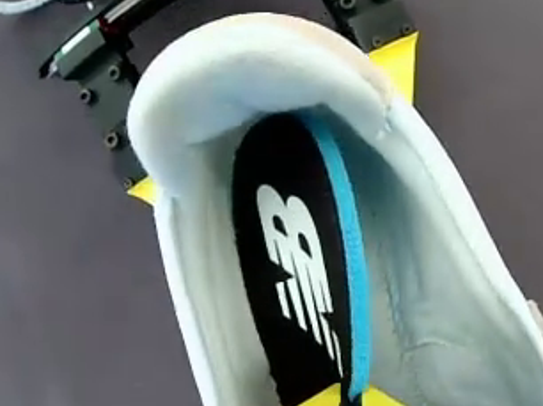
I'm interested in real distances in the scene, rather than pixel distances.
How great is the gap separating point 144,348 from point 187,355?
2.7 centimetres

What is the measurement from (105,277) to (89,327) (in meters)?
0.04

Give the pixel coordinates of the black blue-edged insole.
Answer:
[291, 257]

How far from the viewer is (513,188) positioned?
149mm

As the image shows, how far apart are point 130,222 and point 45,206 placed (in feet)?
0.24

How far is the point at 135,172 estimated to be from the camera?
12.6 cm

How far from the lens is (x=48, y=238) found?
210 mm

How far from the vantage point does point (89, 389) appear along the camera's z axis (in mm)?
201

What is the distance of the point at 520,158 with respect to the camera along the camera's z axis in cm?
14.9

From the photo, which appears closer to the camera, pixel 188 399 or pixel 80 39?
pixel 80 39

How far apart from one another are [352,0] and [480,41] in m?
0.09

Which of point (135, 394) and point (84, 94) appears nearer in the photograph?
point (84, 94)

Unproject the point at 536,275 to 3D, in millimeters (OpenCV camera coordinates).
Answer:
(126, 33, 144)

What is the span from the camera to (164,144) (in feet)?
0.25

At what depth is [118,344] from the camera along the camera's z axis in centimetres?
19.5

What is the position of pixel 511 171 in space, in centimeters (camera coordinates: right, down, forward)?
(11.1, -1.8, 15.0)

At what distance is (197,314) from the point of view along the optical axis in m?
0.09

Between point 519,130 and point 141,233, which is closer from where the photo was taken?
point 519,130
